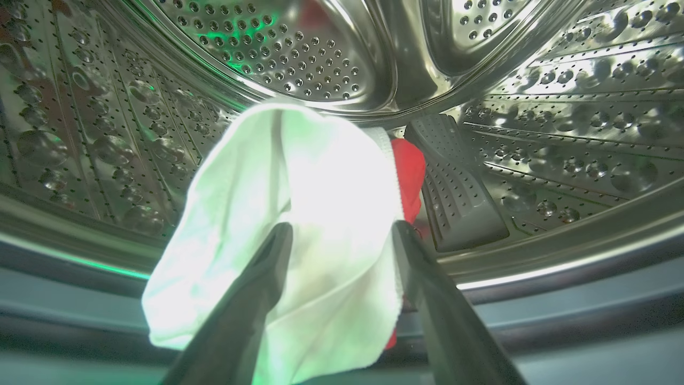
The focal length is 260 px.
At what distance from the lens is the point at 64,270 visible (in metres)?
0.10

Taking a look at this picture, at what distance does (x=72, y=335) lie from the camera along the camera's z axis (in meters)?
0.09

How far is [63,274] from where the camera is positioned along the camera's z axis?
3.89 inches

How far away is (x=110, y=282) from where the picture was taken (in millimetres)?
109
